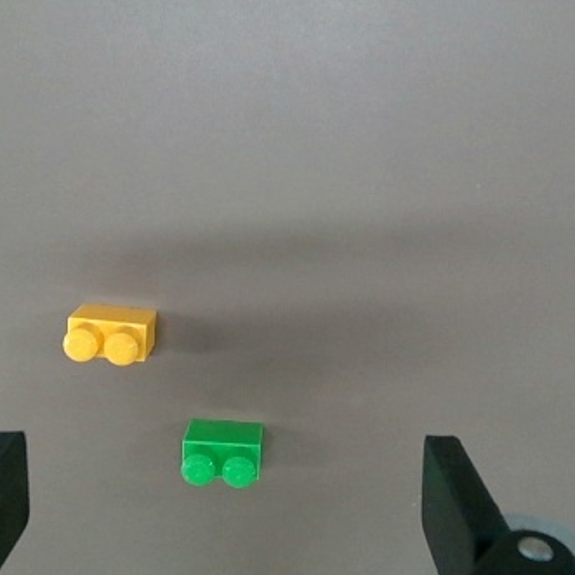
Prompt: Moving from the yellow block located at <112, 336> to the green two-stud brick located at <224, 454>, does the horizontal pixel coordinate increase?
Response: Yes.

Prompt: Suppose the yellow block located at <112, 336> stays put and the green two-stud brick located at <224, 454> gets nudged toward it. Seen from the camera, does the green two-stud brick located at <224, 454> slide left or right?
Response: Left.

